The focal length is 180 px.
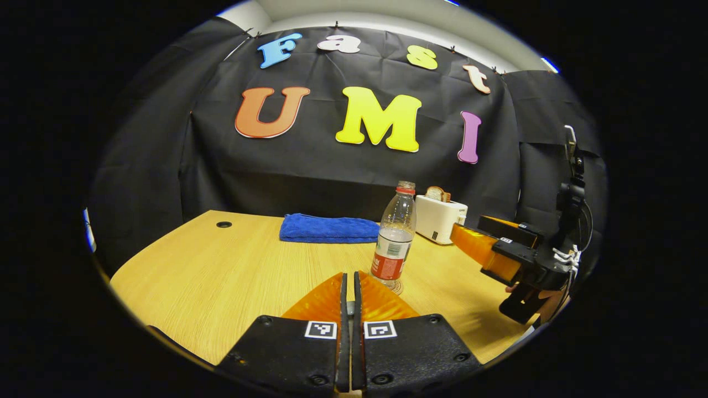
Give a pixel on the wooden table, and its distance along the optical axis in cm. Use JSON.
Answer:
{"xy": [221, 271], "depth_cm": 23.8}

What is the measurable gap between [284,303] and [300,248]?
0.689 feet

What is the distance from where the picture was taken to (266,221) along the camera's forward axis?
1.820ft

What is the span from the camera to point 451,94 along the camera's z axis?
622 mm

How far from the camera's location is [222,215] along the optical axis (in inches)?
20.65

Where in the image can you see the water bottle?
(394, 237)

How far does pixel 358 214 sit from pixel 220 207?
1.872 ft

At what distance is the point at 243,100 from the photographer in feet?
1.709

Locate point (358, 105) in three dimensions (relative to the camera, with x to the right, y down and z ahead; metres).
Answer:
(0.026, -0.429, 0.592)

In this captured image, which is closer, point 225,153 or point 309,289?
point 309,289

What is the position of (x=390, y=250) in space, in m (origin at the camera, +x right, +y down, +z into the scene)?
(0.056, 0.078, 0.245)

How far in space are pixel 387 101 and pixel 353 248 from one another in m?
0.640

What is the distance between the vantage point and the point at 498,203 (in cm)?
69.3

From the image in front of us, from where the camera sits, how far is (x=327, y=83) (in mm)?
572

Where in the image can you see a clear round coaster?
(395, 287)

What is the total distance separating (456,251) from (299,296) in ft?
1.525

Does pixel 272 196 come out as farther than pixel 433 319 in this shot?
Yes

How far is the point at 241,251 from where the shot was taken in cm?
33.4

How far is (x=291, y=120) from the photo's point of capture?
572 mm

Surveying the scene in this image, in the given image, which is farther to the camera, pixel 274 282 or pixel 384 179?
pixel 384 179
